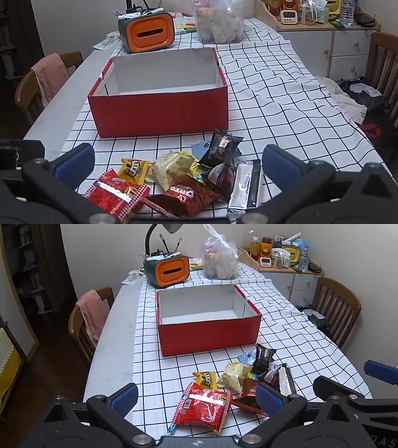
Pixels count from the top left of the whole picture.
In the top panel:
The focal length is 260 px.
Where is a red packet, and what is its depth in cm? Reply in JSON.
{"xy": [116, 193], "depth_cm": 34.5}
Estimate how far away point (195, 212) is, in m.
0.328
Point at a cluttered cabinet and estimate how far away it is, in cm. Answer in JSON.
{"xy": [317, 27], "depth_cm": 101.3}
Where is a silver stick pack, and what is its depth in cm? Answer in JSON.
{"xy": [244, 186], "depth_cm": 36.7}
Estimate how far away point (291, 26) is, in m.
1.032
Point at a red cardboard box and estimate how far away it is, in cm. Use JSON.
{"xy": [163, 108], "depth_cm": 49.5}
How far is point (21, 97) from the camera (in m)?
0.742
